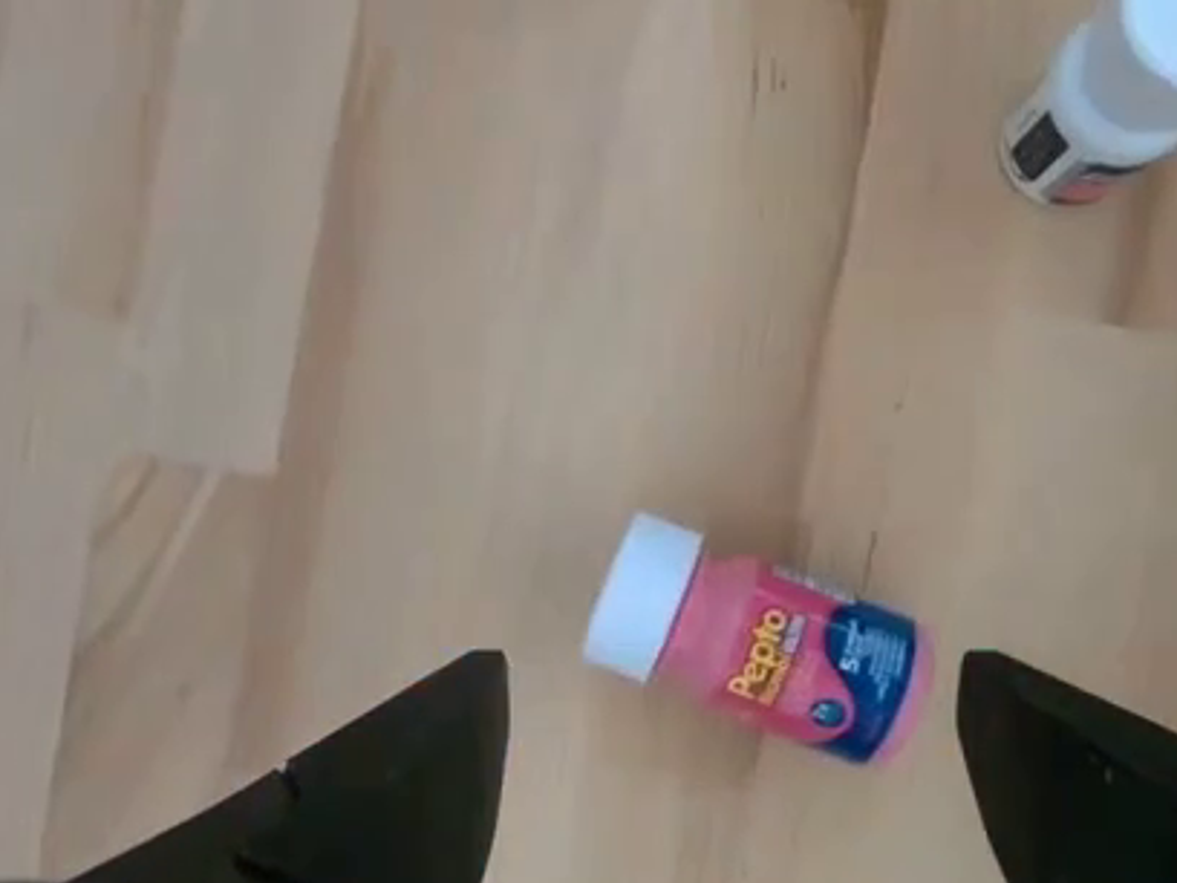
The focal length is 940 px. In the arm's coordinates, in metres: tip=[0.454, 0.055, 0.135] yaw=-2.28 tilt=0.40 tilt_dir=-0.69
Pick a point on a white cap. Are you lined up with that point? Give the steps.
White cap: at (659, 549)
Where the gripper would land: (709, 625)
Offset right in the image ≈ -0.012 m
Offset up in the image ≈ 0.016 m
Image right, in the arm's axes = (cos(yaw), sin(yaw)) = (cos(-2.28), sin(-2.28)) = (-0.651, -0.759)
Image up, in the arm's axes = (-sin(yaw), cos(yaw)) = (0.759, -0.651)
Move = offset right × image right + offset up × image up = -0.012 × (-0.651, -0.759) + 0.016 × (0.759, -0.651) = (0.020, -0.001) m
Target = tip + move = (0.454, 0.055) + (0.020, -0.001) = (0.474, 0.054) m
Distance to move = √(0.020² + (-0.001)²) = 0.02002 m
Lined up (within 0.02 m)? 0.02002 ≥ 0.02, so no
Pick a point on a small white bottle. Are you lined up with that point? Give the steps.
Small white bottle: at (1161, 59)
Where the gripper would land: (709, 625)
Offset right in the image ≈ 0.085 m
Offset up in the image ≈ 0.111 m
Image right, in the arm's axes = (cos(yaw), sin(yaw)) = (cos(-2.28), sin(-2.28)) = (-0.651, -0.759)
Image up, in the arm's axes = (-sin(yaw), cos(yaw)) = (0.759, -0.651)
Move = offset right × image right + offset up × image up = 0.085 × (-0.651, -0.759) + 0.111 × (0.759, -0.651) = (0.029, -0.137) m
Target = tip + move = (0.454, 0.055) + (0.029, -0.137) = (0.483, -0.082) m
Distance to move = √(0.029² + (-0.137)²) = 0.140 m
Lined up (within 0.02 m)? 0.140 ≥ 0.02, so no
